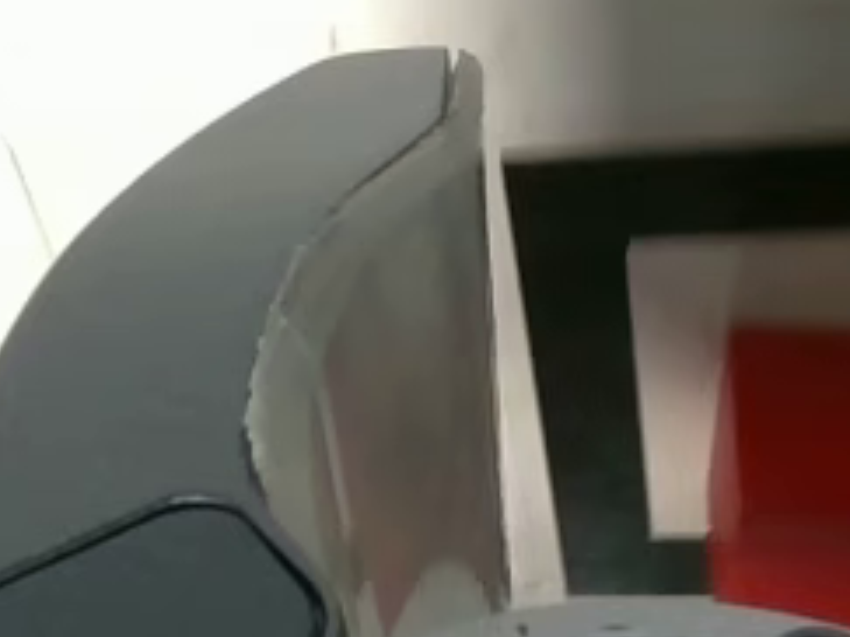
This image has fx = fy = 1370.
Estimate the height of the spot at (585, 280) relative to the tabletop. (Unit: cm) 0.0 cm
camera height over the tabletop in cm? 17.3 cm
